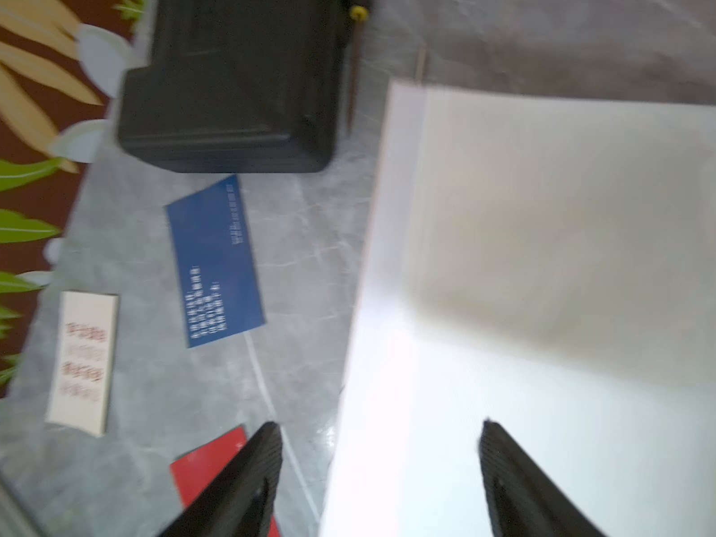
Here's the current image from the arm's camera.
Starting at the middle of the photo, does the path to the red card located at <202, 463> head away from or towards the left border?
Towards.
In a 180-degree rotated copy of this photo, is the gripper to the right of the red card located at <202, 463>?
No.
